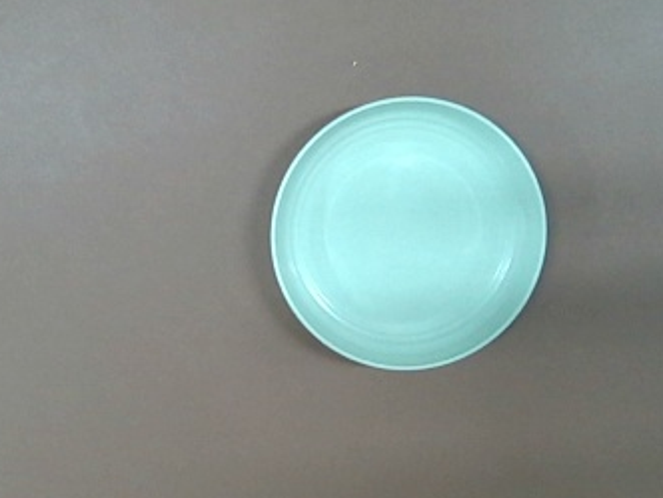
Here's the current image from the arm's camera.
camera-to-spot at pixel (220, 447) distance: 55.7 cm
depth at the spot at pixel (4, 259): 53.3 cm
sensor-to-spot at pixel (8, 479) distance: 55.1 cm
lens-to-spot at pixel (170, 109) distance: 52.8 cm
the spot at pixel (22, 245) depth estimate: 53.3 cm
